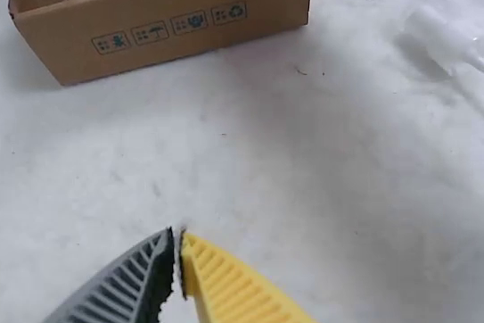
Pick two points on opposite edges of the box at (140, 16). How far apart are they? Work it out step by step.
Physical size ≈ 17.9 cm
Edge pixels: (10, 16), (307, 16)
Size in the image = 307 − 10 = 297 px
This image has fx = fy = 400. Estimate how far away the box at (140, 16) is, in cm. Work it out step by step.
Depth = focal length × physical size ÷ size in the image = 400 × 17.9 ÷ 297 = 24.1 cm
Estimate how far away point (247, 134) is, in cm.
22.8
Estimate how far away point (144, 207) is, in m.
0.220
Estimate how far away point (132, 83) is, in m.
0.271
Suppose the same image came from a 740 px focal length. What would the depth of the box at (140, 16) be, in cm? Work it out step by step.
Depth = focal length × physical size ÷ size in the image = 740 × 17.9 ÷ 297 = 44.6 cm
